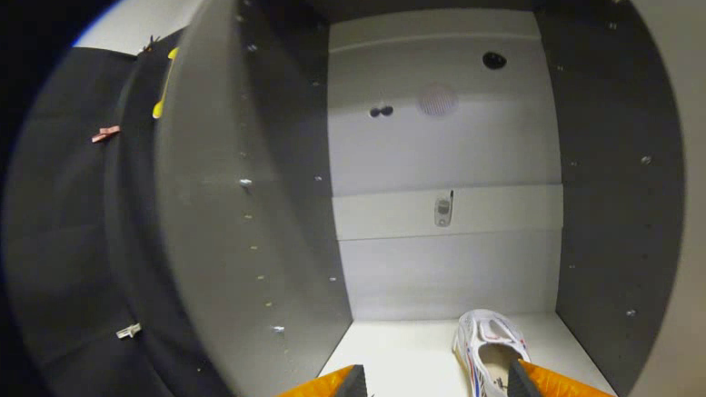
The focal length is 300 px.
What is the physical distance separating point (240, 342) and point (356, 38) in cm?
49.2

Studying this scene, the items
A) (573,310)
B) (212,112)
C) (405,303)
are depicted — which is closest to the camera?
(212,112)

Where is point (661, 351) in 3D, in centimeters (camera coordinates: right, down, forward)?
(22.0, 12.3, 9.8)

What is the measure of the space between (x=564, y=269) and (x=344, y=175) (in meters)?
0.352

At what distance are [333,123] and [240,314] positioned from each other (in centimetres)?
32.4

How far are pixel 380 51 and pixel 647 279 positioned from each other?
48.2 centimetres

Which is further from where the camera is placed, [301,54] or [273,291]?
[301,54]

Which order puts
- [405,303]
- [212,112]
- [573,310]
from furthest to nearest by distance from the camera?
[405,303], [573,310], [212,112]

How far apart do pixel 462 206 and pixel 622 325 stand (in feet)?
0.876

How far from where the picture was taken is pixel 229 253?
228mm

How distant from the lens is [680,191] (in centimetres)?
11.0

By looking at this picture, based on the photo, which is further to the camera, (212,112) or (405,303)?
(405,303)

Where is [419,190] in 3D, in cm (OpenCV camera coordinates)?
(8.9, -1.4, 40.1)

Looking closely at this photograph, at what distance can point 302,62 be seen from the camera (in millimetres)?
363

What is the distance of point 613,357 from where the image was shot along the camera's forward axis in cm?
16.5

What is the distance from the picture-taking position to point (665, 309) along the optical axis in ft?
0.359

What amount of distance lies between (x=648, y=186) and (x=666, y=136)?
5.4 centimetres

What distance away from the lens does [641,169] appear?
0.521ft

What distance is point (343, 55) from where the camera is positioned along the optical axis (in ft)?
1.425

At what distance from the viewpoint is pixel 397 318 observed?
418 mm

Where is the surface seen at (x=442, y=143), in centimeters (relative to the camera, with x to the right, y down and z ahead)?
(11.8, -8.9, 39.4)

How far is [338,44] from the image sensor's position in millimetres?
438

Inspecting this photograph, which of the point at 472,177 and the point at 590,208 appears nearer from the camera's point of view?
the point at 590,208
